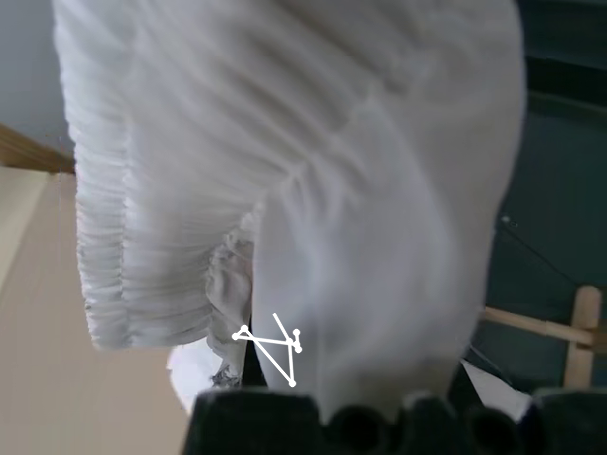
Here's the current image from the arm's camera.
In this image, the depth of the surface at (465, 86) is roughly 5.3 inches.
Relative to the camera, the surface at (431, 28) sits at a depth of 5.2 inches.
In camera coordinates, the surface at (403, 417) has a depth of 2.3 inches.
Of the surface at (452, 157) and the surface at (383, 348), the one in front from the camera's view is the surface at (383, 348).
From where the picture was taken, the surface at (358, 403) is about 3.6 inches away.
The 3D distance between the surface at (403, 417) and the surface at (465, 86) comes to 4.7 inches.
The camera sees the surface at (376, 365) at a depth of 4.0 inches.
